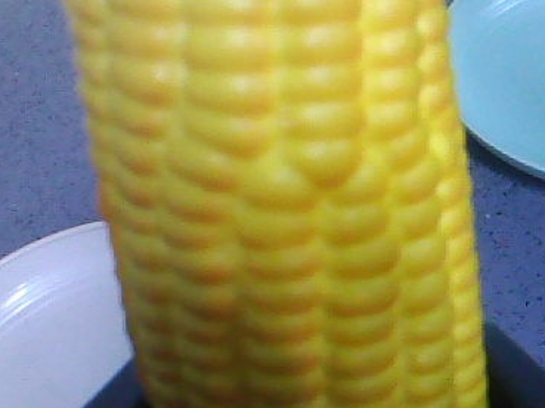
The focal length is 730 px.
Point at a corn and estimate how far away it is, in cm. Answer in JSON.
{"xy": [257, 14], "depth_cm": 6.7}
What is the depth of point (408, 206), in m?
0.08
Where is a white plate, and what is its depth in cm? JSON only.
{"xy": [21, 346], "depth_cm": 34.5}
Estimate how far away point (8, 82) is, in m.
0.48
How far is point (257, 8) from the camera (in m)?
0.07
